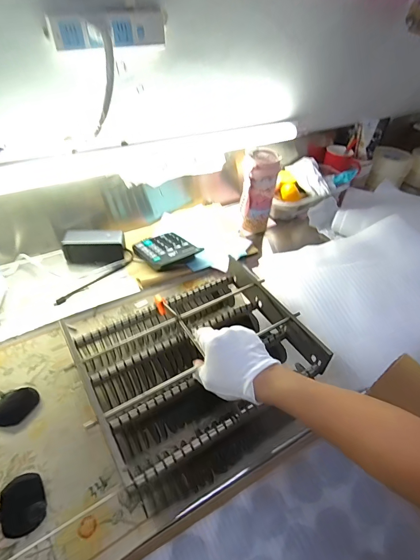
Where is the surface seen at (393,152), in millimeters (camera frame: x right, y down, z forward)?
(602, -417, 1089)

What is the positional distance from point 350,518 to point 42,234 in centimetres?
79.2

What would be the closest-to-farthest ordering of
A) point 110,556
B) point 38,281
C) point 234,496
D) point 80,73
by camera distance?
1. point 110,556
2. point 234,496
3. point 80,73
4. point 38,281

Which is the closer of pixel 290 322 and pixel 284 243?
pixel 290 322

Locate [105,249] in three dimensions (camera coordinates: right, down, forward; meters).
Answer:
(-0.232, -0.068, 0.735)

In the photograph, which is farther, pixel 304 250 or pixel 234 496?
pixel 304 250

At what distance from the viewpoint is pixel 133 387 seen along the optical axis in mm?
480

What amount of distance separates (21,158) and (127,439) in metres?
0.53

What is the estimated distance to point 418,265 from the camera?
2.497 feet

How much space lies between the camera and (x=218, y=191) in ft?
3.31

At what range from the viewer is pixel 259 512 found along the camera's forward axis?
47.0 centimetres

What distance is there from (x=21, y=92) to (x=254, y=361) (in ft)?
1.96

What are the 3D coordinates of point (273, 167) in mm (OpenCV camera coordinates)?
(143, -255, 751)

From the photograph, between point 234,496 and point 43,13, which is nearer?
point 234,496

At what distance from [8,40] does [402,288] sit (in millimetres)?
912

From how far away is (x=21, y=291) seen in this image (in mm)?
675

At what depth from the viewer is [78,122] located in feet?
2.11

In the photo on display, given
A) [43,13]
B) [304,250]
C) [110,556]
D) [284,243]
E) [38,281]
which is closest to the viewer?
[110,556]

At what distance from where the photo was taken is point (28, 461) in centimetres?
43.7

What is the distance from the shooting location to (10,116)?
0.58 m

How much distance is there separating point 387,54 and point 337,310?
2.628 ft

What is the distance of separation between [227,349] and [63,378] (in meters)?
0.29

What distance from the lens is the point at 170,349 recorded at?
0.51m
